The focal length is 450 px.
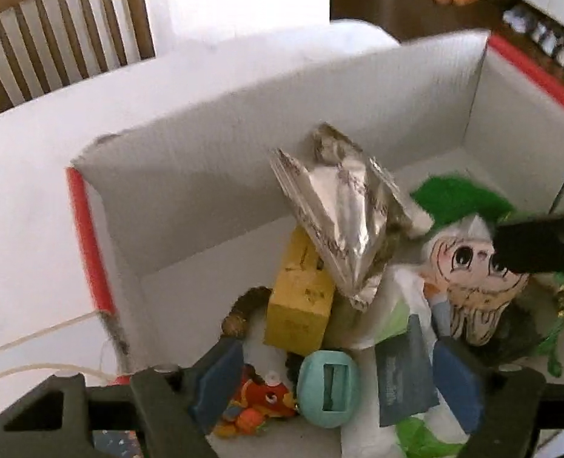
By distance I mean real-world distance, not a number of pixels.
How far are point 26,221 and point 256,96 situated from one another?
23.7 centimetres

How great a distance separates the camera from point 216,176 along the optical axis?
268 millimetres

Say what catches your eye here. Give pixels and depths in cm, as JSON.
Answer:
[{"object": "crumpled silver foil snack bag", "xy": [344, 221], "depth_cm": 23.7}, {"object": "teal egg-shaped toy", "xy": [329, 389], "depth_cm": 21.5}, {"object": "dark blue card", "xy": [401, 376], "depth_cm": 19.7}, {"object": "white cardboard box", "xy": [198, 221], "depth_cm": 28.7}, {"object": "yellow carton", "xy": [298, 303], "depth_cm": 22.6}]

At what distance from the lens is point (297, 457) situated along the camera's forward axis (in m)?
0.22

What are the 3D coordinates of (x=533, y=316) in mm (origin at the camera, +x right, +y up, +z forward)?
(146, -52, 234)

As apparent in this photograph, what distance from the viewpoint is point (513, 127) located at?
28.9 centimetres

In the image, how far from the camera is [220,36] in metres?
1.21

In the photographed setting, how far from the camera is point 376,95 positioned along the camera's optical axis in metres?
0.28

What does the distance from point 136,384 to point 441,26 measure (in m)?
2.29

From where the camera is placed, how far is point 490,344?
22.0 centimetres

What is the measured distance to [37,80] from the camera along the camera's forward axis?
3.284ft

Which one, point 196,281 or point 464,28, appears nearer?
point 196,281

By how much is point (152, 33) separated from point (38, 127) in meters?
0.82

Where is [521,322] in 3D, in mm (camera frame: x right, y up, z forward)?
(135, -54, 229)

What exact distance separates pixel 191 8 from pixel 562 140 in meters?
1.10

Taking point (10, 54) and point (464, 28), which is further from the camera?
point (464, 28)

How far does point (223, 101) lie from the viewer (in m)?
0.24

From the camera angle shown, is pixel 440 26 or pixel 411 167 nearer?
pixel 411 167
